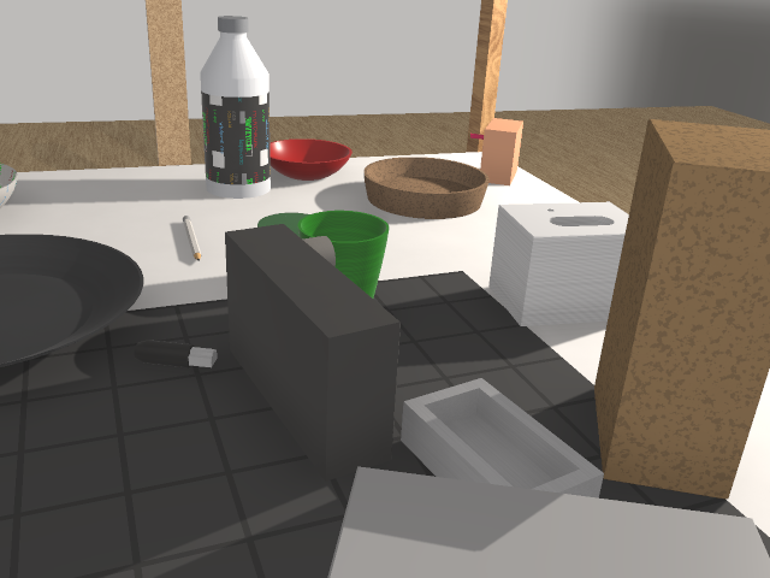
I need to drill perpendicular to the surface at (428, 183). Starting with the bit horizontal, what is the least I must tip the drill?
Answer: 89 degrees
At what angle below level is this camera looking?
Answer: 25 degrees
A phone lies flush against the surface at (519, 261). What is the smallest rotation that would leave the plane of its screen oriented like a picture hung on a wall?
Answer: 0 degrees
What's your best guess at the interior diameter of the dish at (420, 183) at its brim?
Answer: 5.0 inches
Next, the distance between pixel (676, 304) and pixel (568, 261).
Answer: 7.5 inches
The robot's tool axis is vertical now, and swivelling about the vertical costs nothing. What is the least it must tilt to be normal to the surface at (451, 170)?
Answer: 80 degrees
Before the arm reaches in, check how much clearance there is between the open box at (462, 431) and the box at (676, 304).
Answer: 1.0 inches
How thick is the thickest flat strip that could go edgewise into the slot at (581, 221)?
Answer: 0.8 inches
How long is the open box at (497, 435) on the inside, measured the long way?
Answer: 3.2 inches
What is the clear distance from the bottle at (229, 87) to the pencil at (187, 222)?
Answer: 3.1 inches
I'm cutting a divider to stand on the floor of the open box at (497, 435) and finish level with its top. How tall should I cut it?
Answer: 0.7 inches
